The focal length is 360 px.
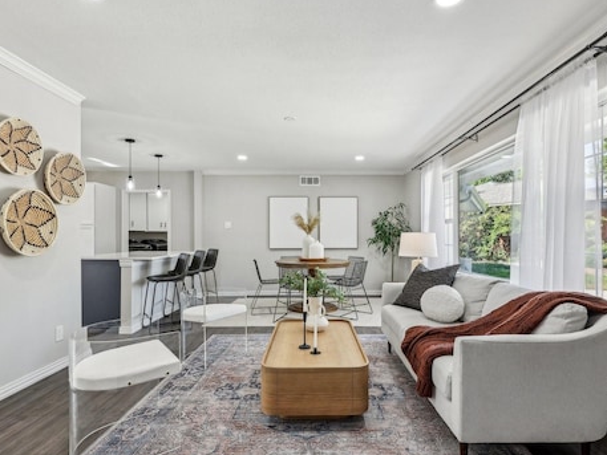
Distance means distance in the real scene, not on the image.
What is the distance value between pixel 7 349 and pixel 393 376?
9.73 ft

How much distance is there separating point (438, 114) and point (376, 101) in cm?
83

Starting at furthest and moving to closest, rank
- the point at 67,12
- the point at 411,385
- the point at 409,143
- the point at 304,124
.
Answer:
the point at 409,143
the point at 304,124
the point at 411,385
the point at 67,12

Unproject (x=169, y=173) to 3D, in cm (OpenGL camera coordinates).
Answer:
(-261, 105, -726)

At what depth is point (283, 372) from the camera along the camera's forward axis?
83.7 inches

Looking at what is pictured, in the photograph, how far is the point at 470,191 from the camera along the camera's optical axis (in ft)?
14.8

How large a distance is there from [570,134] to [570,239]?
695 mm

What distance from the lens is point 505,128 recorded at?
11.2ft

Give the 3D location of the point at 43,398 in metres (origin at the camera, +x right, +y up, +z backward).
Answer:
(-1.88, -1.25, -2.65)

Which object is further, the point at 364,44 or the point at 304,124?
the point at 304,124

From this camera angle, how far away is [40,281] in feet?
9.98

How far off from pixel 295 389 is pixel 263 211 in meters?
5.30

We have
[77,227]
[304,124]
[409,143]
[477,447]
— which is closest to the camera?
[477,447]

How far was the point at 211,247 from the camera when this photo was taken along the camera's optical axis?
7248 millimetres

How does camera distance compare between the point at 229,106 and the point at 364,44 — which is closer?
the point at 364,44

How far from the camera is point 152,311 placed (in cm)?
479

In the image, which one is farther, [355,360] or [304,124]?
[304,124]

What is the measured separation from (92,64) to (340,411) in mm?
3099

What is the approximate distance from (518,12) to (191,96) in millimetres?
2688

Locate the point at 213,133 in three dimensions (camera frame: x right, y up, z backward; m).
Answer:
(-1.13, 1.19, -4.71)

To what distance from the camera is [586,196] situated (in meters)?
2.26

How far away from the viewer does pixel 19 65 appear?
9.43 ft

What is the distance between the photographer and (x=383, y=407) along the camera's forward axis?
238cm
